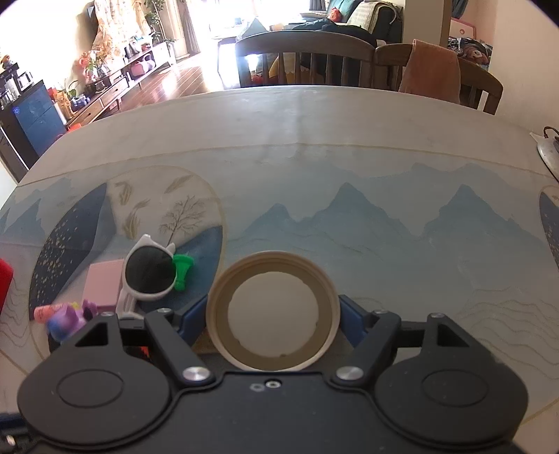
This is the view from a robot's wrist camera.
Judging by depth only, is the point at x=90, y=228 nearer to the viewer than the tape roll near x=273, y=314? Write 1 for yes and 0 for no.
0
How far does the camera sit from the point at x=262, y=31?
About 174.3 centimetres
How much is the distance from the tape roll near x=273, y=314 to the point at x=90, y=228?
About 23.1 centimetres
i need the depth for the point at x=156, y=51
About 282.3 centimetres
